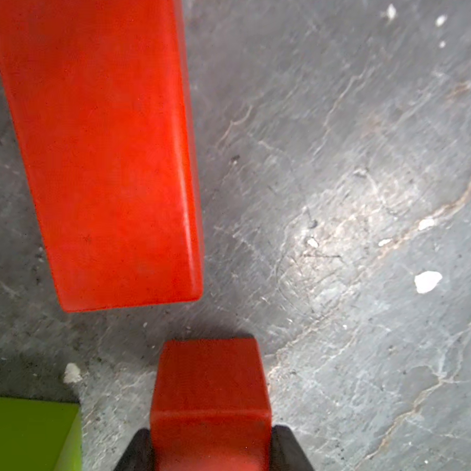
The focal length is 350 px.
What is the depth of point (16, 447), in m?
0.099
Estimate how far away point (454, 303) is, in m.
0.107
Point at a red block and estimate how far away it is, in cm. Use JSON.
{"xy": [82, 10], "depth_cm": 5.4}
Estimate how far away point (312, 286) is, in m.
0.104
